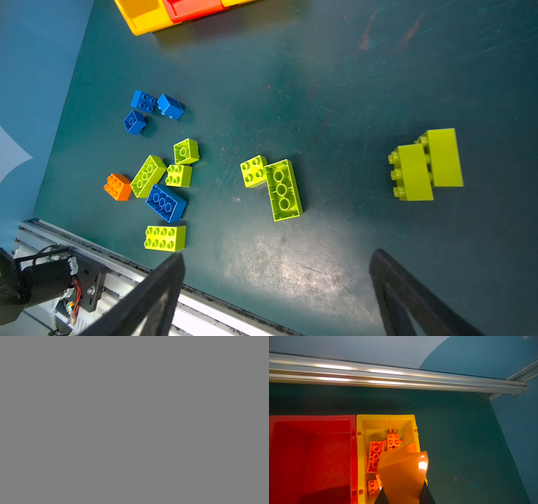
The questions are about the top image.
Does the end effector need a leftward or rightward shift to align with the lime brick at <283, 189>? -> right
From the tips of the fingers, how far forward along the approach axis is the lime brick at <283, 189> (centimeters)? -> 13
